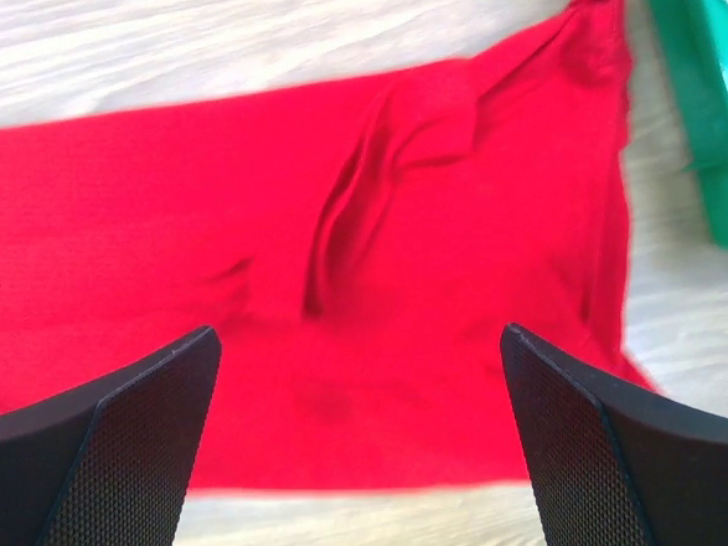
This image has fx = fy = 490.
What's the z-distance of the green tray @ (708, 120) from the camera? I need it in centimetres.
21.9 cm
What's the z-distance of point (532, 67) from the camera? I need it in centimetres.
24.1 cm
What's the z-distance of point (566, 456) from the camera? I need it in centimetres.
9.9 cm
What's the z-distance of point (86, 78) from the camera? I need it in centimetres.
27.2 cm
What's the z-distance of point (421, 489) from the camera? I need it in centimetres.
27.6 cm
